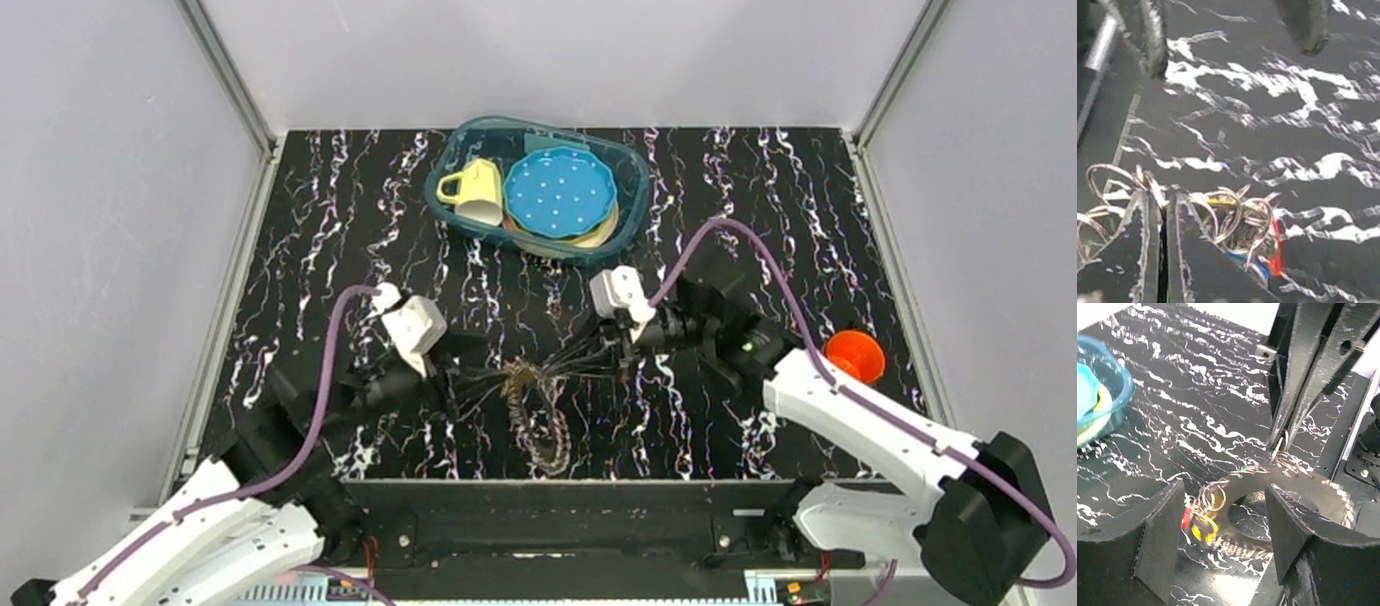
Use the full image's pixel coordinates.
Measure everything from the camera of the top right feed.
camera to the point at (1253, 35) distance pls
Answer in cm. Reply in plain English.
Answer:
In this image, the depth of the point at (1253, 35) is roughly 54.8 centimeters.
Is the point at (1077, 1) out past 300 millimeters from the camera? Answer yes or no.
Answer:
yes
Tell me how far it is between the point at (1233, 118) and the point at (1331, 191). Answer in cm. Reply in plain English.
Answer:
The actual distance between the point at (1233, 118) and the point at (1331, 191) is close to 10.4 centimeters.
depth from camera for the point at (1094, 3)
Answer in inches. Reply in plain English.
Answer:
The distance from the camera to the point at (1094, 3) is 19.2 inches.
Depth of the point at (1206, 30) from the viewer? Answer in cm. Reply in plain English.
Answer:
The point at (1206, 30) appears at a camera distance of 54.3 centimeters.
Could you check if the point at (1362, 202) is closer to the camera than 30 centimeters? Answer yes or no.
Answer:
no
